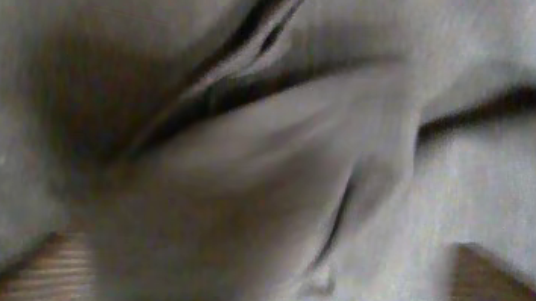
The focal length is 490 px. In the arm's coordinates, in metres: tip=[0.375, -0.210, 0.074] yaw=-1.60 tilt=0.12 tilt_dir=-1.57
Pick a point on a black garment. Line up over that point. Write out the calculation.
Black garment: at (206, 32)
Spot straight below the gripper: (239, 94)
Error right in the picture ≈ -0.010 m
Error up in the picture ≈ 0.020 m
Picture right, in the arm's axes = (cos(yaw), sin(yaw)) = (cos(-1.60), sin(-1.60)) = (-0.029, -1.000)
Picture up, in the arm's axes = (-sin(yaw), cos(yaw)) = (1.000, -0.029)
Move = error right × picture right + error up × picture up = -0.010 × (-0.029, -1.000) + 0.020 × (1.000, -0.029) = (0.020, 0.009) m
Target = tip + move = (0.375, -0.210) + (0.020, 0.009) = (0.395, -0.201) m
Distance to move = √(0.020² + 0.009²) = 0.022 m
Lined up already (within 0.02 m)? 0.022 ≥ 0.02, so no
